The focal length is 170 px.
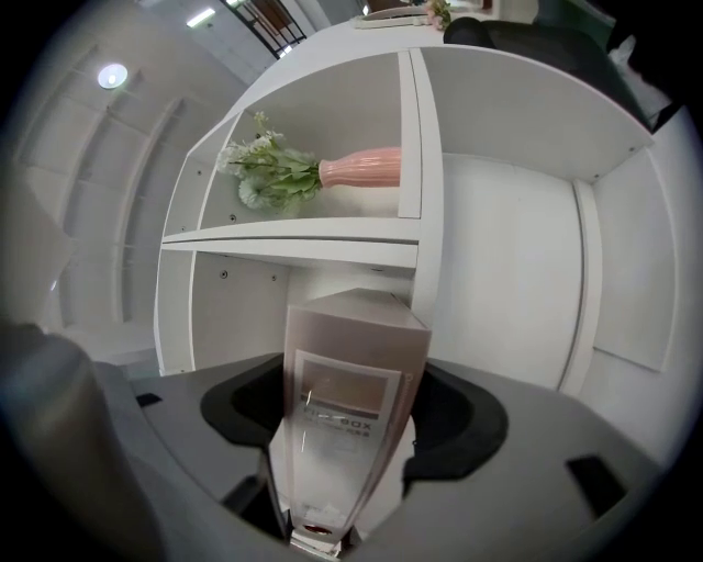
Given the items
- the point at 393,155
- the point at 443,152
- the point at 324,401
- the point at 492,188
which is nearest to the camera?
the point at 324,401

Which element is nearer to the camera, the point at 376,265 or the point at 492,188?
the point at 376,265

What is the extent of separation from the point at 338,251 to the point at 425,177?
0.084 metres

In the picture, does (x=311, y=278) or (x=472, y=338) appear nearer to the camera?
(x=472, y=338)

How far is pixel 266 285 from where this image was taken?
368mm

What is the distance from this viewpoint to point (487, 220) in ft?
0.930

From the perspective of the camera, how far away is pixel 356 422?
0.198ft

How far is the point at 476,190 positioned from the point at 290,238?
0.399 meters

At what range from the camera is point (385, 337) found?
60 millimetres

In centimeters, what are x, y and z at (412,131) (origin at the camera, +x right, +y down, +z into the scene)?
(5.1, -12.0, 10.4)

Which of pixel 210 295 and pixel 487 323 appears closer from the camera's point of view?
pixel 210 295

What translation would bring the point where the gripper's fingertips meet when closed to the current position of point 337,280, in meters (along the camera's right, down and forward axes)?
(-0.021, -0.046, 0.287)

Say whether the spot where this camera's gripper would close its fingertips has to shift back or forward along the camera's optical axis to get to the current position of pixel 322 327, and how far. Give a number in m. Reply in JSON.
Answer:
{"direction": "back", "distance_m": 0.043}

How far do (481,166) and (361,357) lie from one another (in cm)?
47.7

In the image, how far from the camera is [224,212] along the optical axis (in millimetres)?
245

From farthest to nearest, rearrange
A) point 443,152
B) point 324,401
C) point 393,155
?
1. point 443,152
2. point 393,155
3. point 324,401

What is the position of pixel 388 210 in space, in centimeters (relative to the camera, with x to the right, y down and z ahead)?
(8.7, -15.1, 35.0)

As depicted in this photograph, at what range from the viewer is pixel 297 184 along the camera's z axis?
238mm

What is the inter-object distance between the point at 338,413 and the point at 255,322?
0.358 m

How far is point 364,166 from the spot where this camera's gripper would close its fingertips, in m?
0.235

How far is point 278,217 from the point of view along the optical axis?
1.197 feet

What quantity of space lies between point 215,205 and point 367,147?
0.335 meters

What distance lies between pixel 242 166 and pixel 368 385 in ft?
1.090

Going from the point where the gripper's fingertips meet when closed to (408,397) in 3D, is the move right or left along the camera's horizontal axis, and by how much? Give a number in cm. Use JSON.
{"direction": "right", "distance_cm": 3.1}

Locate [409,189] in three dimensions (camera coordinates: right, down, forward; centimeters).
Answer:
(4.2, -6.3, 10.6)

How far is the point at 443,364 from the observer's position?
6.8 centimetres

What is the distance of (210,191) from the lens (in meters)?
0.212
